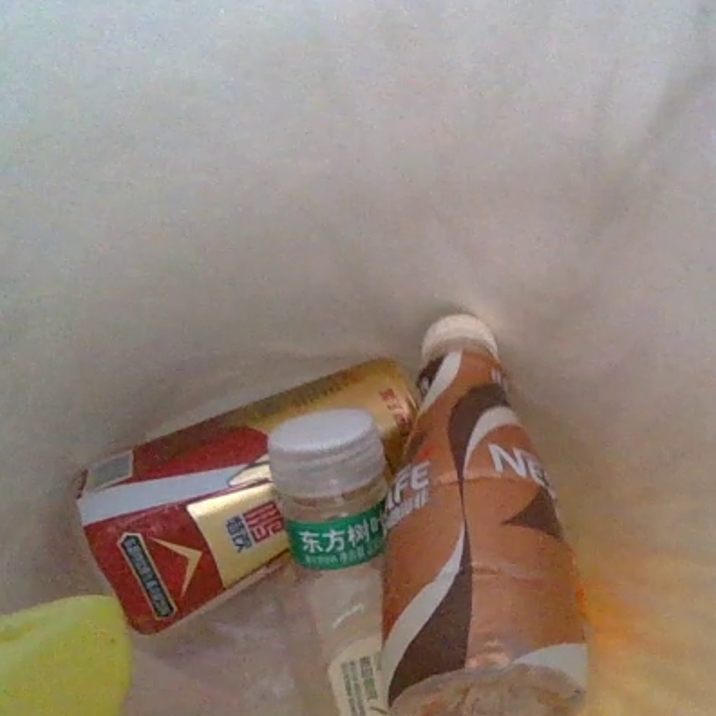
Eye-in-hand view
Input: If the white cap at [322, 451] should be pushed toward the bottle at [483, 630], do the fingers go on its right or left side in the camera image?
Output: left
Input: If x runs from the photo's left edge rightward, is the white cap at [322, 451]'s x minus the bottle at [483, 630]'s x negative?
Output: yes
